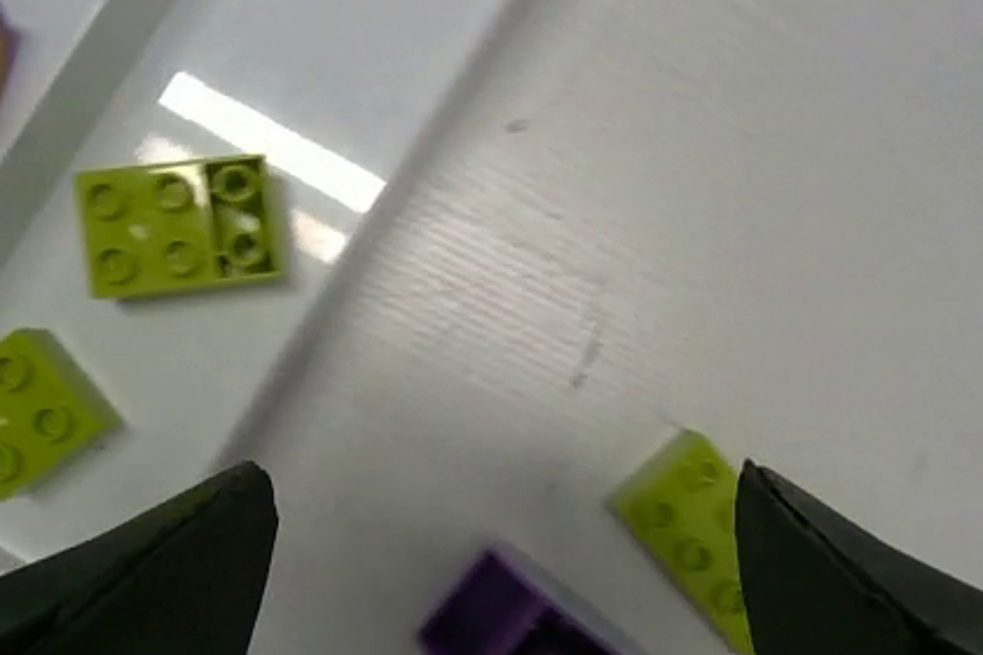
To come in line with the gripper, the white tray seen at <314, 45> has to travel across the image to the right.
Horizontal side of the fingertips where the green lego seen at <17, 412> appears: left
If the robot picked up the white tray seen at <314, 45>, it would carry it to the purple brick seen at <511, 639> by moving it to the right in the frame.
